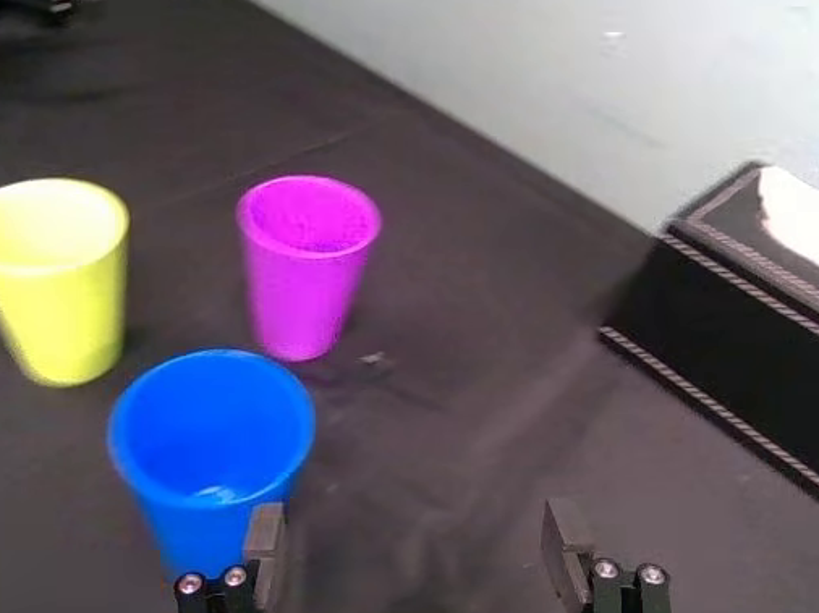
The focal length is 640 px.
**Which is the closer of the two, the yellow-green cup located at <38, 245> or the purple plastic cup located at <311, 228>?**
the yellow-green cup

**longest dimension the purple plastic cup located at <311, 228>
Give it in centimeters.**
9.1cm

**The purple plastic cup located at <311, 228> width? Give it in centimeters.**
6.0cm

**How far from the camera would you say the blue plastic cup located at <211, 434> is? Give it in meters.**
0.262m

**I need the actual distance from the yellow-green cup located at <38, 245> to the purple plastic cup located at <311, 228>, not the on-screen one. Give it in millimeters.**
133mm

